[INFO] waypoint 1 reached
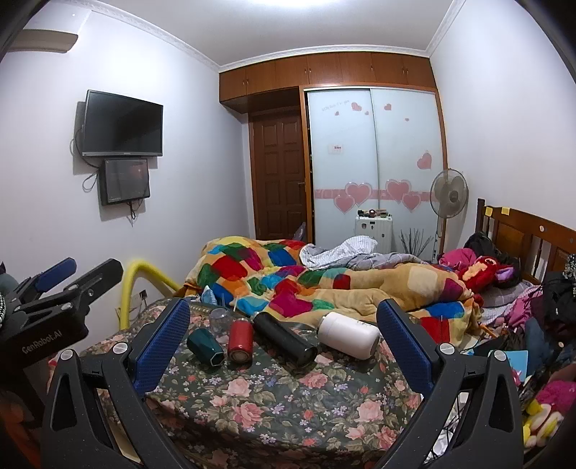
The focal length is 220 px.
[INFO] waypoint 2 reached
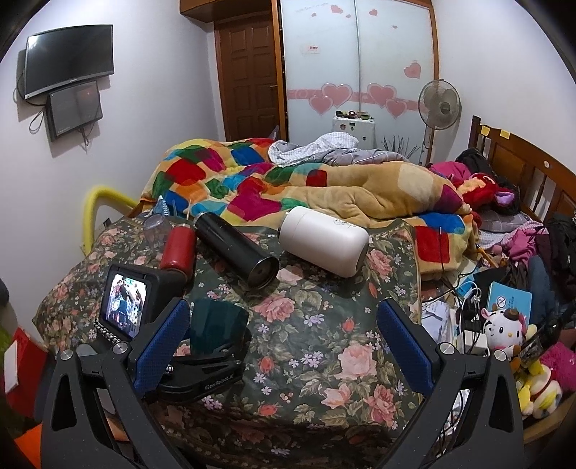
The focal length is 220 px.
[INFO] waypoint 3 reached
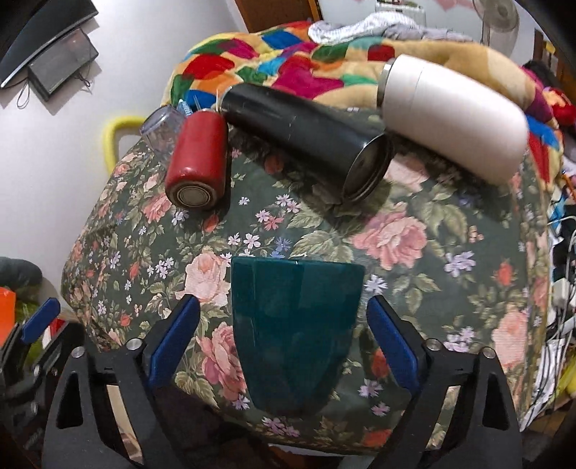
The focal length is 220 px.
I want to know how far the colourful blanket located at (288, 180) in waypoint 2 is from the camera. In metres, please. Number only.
0.84

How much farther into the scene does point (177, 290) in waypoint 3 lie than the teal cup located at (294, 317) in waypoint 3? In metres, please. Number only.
0.11

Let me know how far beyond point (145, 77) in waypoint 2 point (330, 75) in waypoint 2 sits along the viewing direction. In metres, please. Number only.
0.38

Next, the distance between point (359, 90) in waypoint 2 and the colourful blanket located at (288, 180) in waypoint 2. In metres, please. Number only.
1.58

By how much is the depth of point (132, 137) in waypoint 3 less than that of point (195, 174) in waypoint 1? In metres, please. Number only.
0.98

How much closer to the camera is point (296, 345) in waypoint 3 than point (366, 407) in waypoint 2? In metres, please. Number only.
0.10

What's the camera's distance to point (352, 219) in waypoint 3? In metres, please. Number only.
0.17

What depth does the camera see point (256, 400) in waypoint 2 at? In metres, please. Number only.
0.22

